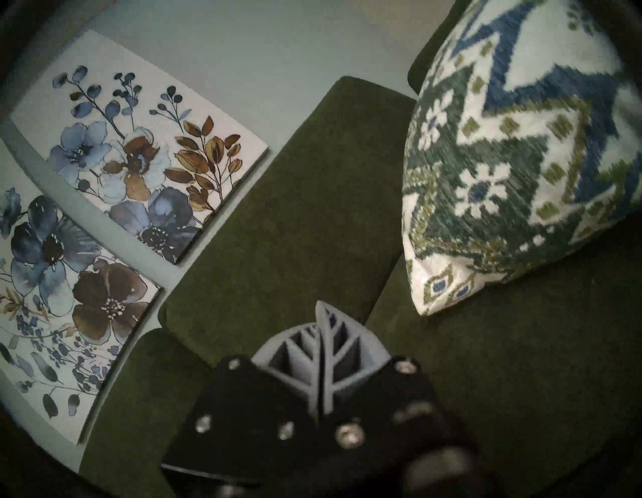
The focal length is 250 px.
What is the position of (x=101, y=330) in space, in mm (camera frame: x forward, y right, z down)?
(744, -788, 291)

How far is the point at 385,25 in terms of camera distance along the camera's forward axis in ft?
4.35

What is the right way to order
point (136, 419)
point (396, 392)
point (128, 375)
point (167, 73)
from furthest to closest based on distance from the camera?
point (167, 73) > point (128, 375) > point (136, 419) > point (396, 392)

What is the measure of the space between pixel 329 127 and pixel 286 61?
28.78 inches

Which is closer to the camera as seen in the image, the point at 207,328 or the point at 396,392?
the point at 396,392

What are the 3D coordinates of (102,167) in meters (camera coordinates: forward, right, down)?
(0.790, -0.834, -0.318)

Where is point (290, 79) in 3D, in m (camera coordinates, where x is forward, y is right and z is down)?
(1.098, -0.146, -0.823)

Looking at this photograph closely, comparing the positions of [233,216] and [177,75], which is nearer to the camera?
[233,216]

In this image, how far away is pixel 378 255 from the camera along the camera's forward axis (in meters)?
0.57

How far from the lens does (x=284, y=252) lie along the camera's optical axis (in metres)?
0.57

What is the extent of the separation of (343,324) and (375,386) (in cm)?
3.6

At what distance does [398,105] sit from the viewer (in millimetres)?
709

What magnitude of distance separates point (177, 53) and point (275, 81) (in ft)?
1.60

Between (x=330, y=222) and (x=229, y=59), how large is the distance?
1037 mm

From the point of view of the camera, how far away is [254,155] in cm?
98.7

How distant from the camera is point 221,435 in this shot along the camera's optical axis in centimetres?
5.2

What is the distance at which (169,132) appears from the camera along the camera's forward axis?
2.901ft

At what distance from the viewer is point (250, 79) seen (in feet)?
3.40

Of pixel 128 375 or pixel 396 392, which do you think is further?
pixel 128 375

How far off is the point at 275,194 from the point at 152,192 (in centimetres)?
56.2

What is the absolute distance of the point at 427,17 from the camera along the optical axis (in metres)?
1.15

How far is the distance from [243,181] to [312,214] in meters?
0.52

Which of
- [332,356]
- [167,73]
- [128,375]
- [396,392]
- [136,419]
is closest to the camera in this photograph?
[396,392]
